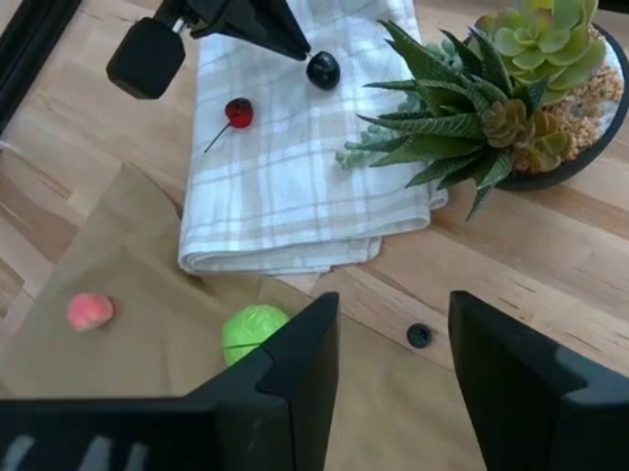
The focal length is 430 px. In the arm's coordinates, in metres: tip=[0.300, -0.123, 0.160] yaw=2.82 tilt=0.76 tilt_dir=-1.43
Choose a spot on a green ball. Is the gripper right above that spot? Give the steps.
Green ball: at (256, 322)
Spot straight below the gripper: (483, 344)
Error right in the picture ~ -0.140 m
Error up in the picture ~ 0.015 m
Picture right, in the arm's axes = (cos(yaw), sin(yaw)) = (cos(2.82), sin(2.82)) = (-0.949, 0.316)
Picture up, in the arm's axes = (-sin(yaw), cos(yaw)) = (-0.316, -0.949)
Move = error right * picture right + error up * picture up = -0.140 * (-0.949, 0.316) + 0.015 * (-0.316, -0.949) = (0.128, -0.058) m
Goal = tip + move = (0.300, -0.123) + (0.128, -0.058) = (0.428, -0.181) m
Length of the move = sqrt(0.128**2 + (-0.058)**2) = 0.141 m
Lined up (within 0.02 m)? 0.141 >= 0.02, so no
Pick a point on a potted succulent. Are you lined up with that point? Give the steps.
Potted succulent: at (510, 115)
Spot straight below the gripper: (483, 344)
Error right in the picture ~ 0.031 m
Error up in the picture ~ 0.090 m
Picture right, in the arm's axes = (cos(yaw), sin(yaw)) = (cos(2.82), sin(2.82)) = (-0.949, 0.316)
Picture up, in the arm's axes = (-sin(yaw), cos(yaw)) = (-0.316, -0.949)
Move = error right * picture right + error up * picture up = 0.031 * (-0.949, 0.316) + 0.090 * (-0.316, -0.949) = (-0.058, -0.076) m
Goal = tip + move = (0.300, -0.123) + (-0.058, -0.076) = (0.242, -0.199) m
Length of the move = sqrt((-0.058)**2 + (-0.076)**2) = 0.096 m
Lined up (within 0.02 m)? 0.096 >= 0.02, so no
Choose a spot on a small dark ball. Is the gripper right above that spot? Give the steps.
Small dark ball: at (323, 67)
Spot straight below the gripper: (483, 344)
Error right in the picture ~ -0.090 m
Error up in the picture ~ 0.194 m
Picture right, in the arm's axes = (cos(yaw), sin(yaw)) = (cos(2.82), sin(2.82)) = (-0.949, 0.316)
Picture up, in the arm's axes = (-sin(yaw), cos(yaw)) = (-0.316, -0.949)
Move = error right * picture right + error up * picture up = -0.090 * (-0.949, 0.316) + 0.194 * (-0.316, -0.949) = (0.024, -0.213) m
Goal = tip + move = (0.300, -0.123) + (0.024, -0.213) = (0.324, -0.336) m
Length of the move = sqrt(0.024**2 + (-0.213)**2) = 0.214 m
Lined up (within 0.02 m)? 0.214 >= 0.02, so no
